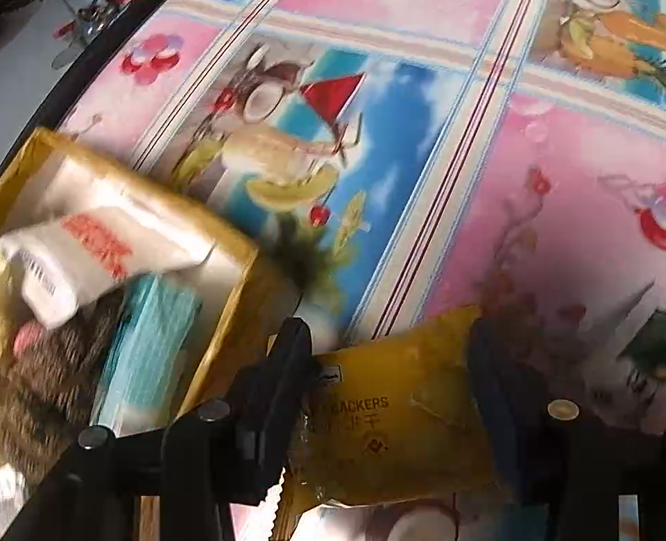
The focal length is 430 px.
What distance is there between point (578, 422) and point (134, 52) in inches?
11.68

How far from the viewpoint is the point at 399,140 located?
172 mm

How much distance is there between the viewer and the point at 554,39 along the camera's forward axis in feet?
0.563

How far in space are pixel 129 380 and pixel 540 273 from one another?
0.456 feet

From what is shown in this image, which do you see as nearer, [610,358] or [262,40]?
[610,358]

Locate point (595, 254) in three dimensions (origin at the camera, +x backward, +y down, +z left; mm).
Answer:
(-136, -4, -96)

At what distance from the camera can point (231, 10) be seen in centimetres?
22.8

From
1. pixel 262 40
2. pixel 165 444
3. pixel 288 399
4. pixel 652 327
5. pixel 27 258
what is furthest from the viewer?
pixel 262 40

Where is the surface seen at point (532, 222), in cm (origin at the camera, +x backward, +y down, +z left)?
(-14.6, -1.7, -7.4)

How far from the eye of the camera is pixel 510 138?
160 millimetres

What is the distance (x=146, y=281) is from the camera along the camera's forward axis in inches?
4.84

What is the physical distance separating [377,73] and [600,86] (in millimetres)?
109

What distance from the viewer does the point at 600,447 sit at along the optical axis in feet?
0.207

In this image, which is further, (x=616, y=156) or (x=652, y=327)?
(x=616, y=156)

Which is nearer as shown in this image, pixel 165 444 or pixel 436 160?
pixel 165 444

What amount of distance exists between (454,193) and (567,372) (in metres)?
0.079

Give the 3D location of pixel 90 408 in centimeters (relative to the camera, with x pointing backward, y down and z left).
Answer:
(-13.7, 5.4, 9.2)

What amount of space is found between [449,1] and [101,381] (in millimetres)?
249

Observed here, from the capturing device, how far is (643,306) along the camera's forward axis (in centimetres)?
12.4

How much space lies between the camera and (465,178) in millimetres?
159

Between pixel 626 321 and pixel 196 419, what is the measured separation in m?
0.138

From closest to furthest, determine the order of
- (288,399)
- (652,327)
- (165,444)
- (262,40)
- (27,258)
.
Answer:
(165,444)
(288,399)
(652,327)
(27,258)
(262,40)

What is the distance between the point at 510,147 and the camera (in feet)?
0.520
